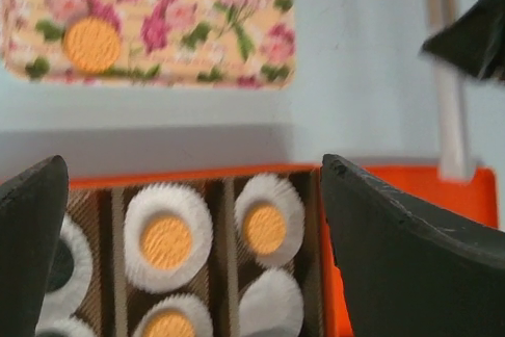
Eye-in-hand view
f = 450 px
Q1. How far must you still advance to be level with the flowered tray at pixel column 200, row 13? Answer in a sentence.
A1. The forward distance from the fingertips along the tool axis to the flowered tray at pixel column 200, row 13 is 28 cm.

